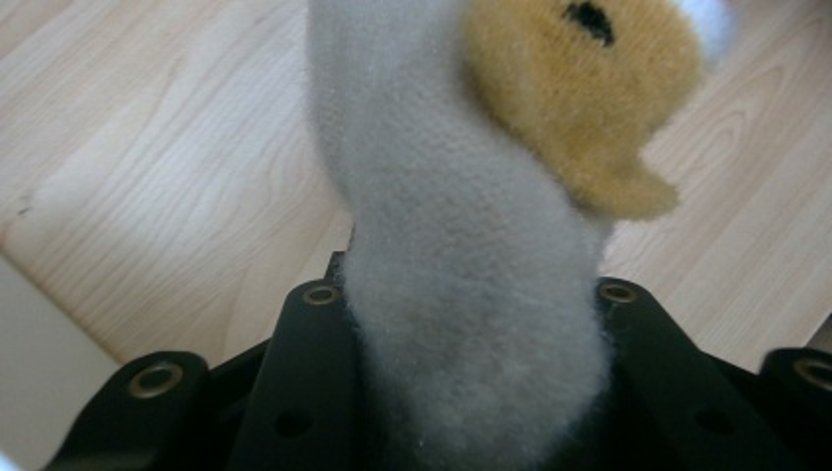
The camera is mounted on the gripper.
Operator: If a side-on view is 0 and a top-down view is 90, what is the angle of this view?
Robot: 83°
